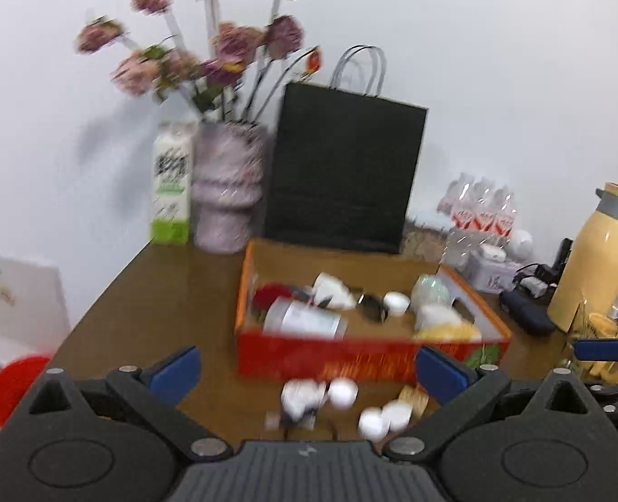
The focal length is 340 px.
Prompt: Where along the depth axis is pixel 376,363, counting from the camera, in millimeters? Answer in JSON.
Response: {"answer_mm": 335}

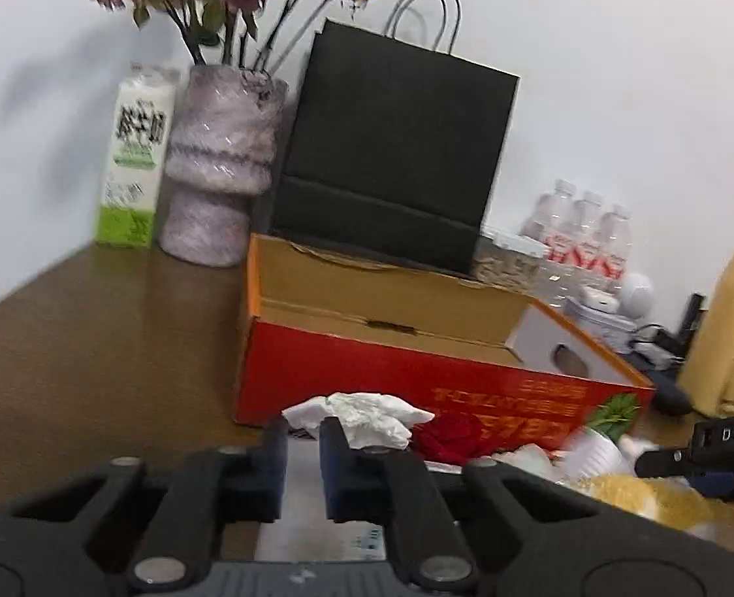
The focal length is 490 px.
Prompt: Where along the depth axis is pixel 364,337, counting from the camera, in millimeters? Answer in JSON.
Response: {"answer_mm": 484}

